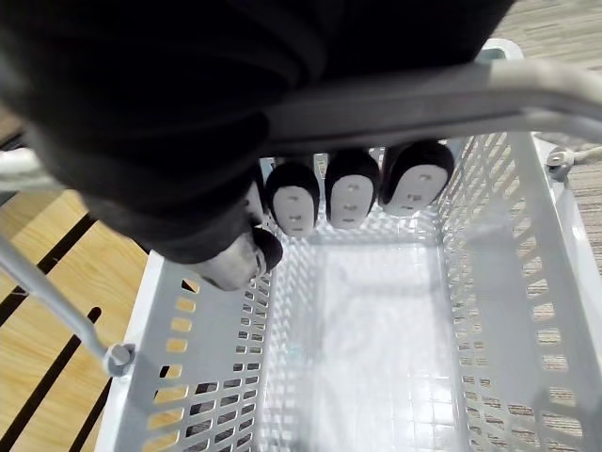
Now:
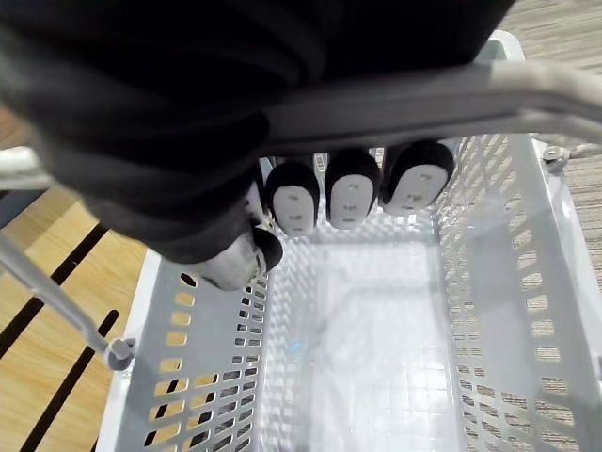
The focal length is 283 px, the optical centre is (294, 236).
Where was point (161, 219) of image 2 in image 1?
on the gripper
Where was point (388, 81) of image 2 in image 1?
on the gripper
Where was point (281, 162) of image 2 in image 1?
on the gripper
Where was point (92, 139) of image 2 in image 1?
on the gripper
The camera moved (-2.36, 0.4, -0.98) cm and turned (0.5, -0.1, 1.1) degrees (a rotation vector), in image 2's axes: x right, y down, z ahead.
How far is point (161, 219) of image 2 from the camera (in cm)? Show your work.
In image 1: it moves with the camera, so can't triangulate
Depth by eye ≈ 6.0 cm
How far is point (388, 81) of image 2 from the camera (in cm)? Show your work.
In image 1: it moves with the camera, so can't triangulate
Depth by eye ≈ 5.8 cm
